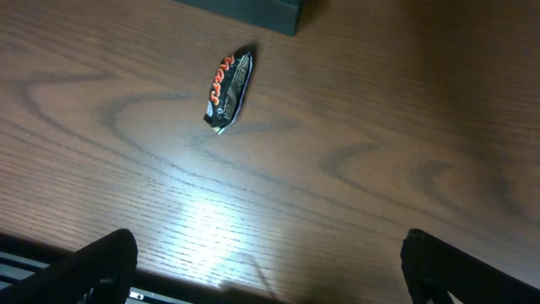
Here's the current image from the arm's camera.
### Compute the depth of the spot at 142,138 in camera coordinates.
It's 28.4 centimeters away.

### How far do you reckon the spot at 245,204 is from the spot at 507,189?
Approximately 26.8 centimeters.

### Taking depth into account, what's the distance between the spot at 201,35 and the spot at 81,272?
They're about 24.8 centimeters apart.

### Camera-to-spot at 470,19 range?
Close to 25.7 centimeters.

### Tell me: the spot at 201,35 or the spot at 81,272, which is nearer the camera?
The spot at 81,272 sits closer.

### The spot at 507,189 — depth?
I'd estimate 27.5 centimeters.

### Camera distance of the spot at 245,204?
The camera is 28.8 centimeters from the spot at 245,204.

